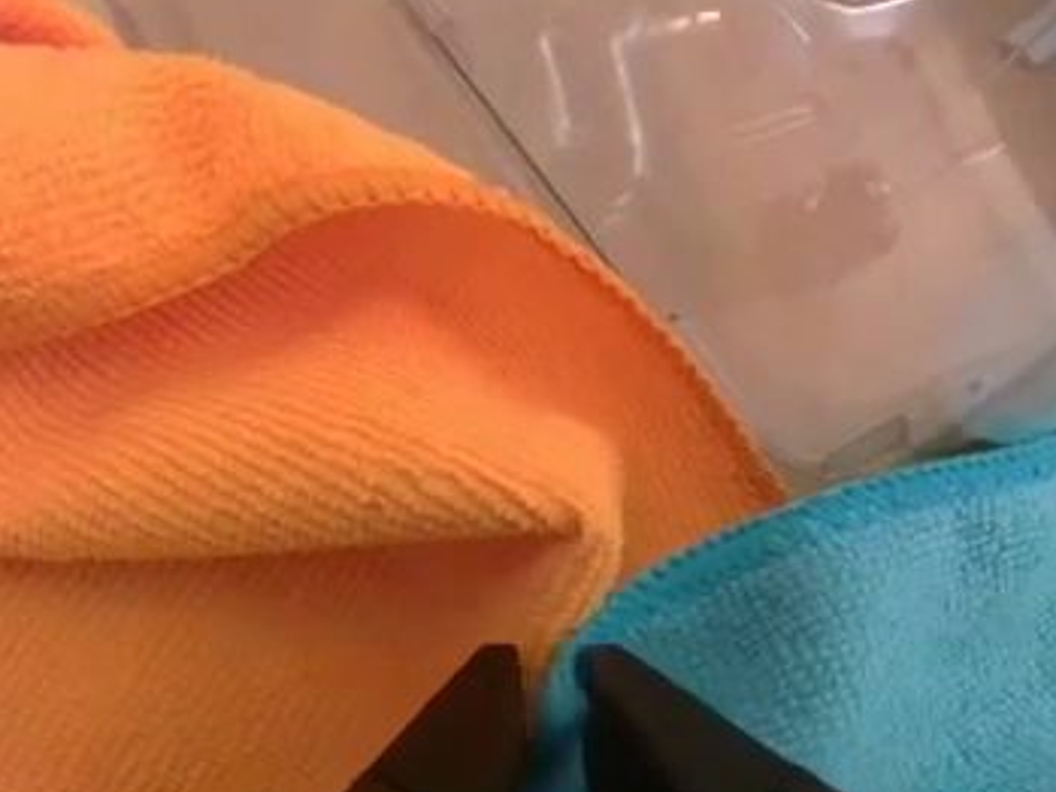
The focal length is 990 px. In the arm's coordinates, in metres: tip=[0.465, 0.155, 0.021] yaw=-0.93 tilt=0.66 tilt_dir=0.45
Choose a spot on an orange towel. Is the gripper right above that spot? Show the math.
Orange towel: at (52, 418)
Spot straight below the gripper: (560, 679)
Gap right in the image: about -0.060 m
Gap up in the image: about 0.031 m
Image right, in the arm's axes = (cos(yaw), sin(yaw)) = (cos(-0.93), sin(-0.93)) = (0.598, -0.802)
Image up, in the arm's axes = (-sin(yaw), cos(yaw)) = (0.802, 0.598)
Move = gap right * image right + gap up * image up = -0.060 * (0.598, -0.802) + 0.031 * (0.802, 0.598) = (-0.011, 0.067) m
New position = tip + move = (0.465, 0.155) + (-0.011, 0.067) = (0.454, 0.222) m
Distance to move = sqrt((-0.011)^2 + 0.067^2) = 0.068 m
Lined up (within 0.02 m)? 0.068 >= 0.02, so no
